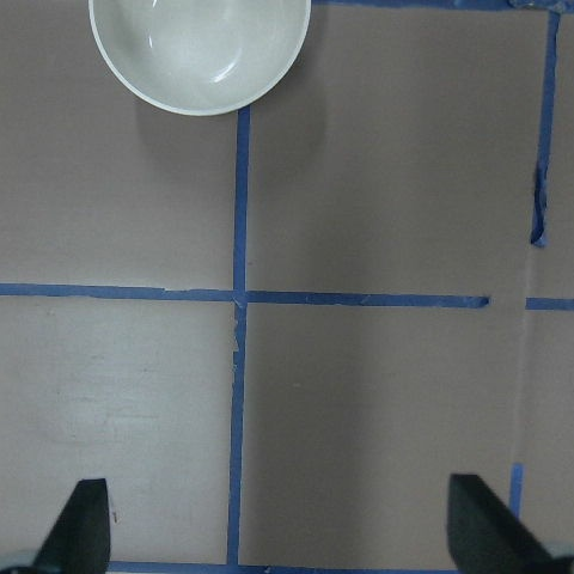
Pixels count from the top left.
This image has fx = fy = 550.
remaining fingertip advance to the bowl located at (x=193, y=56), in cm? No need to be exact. Close to 30 cm.
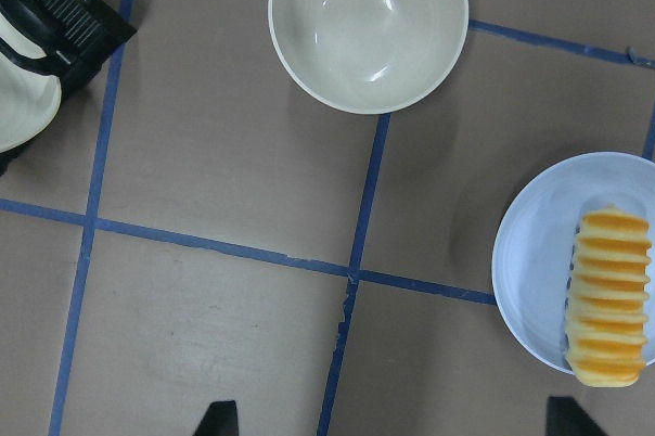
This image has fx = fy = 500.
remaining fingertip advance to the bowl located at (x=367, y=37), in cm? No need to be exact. Close to 30 cm.
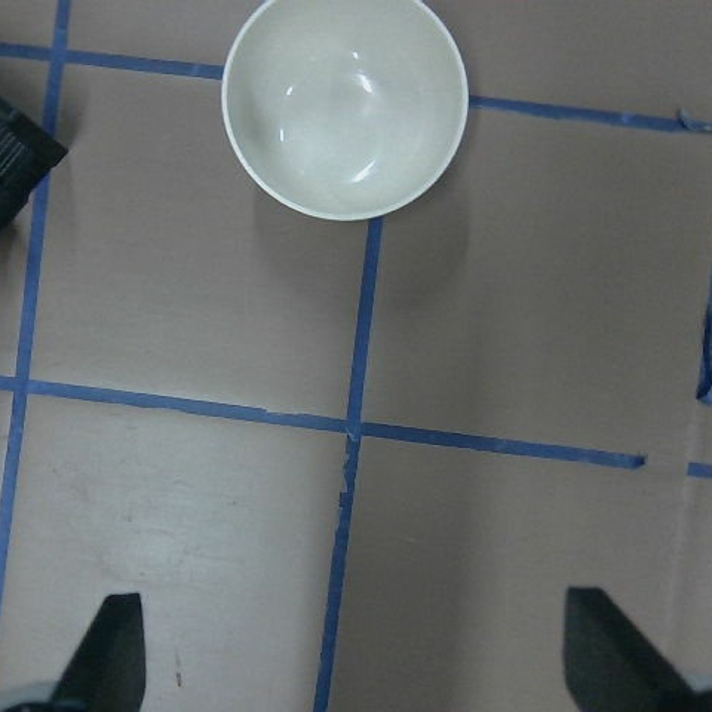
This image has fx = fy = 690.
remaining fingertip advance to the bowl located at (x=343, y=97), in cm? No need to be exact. Close to 34 cm.
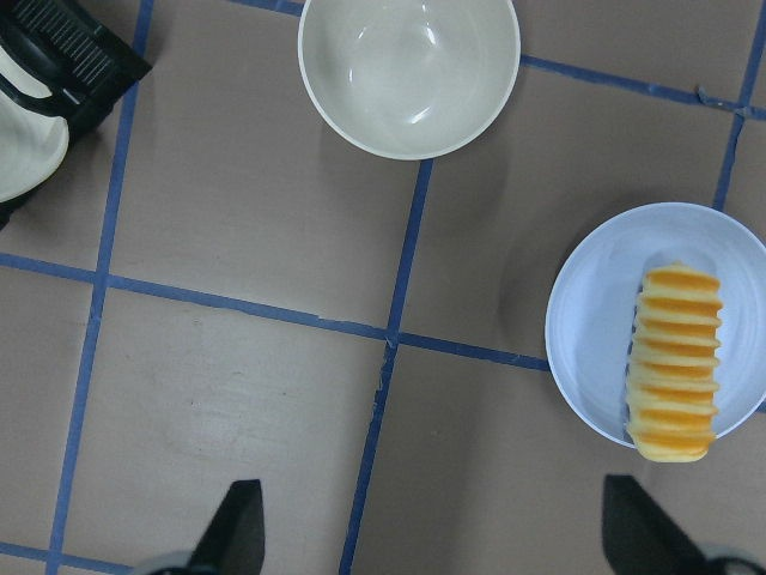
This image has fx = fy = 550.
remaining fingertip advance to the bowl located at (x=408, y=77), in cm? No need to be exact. Close to 30 cm.
